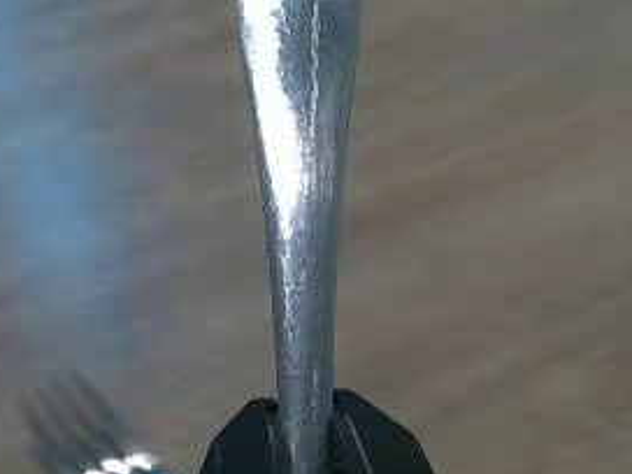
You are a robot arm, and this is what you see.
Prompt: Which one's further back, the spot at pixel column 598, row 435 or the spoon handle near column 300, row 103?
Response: The spot at pixel column 598, row 435

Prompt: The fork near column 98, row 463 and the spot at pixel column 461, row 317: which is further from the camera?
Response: The spot at pixel column 461, row 317

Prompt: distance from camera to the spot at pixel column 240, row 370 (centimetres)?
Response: 24.9 centimetres

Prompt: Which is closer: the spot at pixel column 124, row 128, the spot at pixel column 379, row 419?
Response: The spot at pixel column 379, row 419

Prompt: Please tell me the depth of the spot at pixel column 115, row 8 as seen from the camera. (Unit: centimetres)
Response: 50.3 centimetres

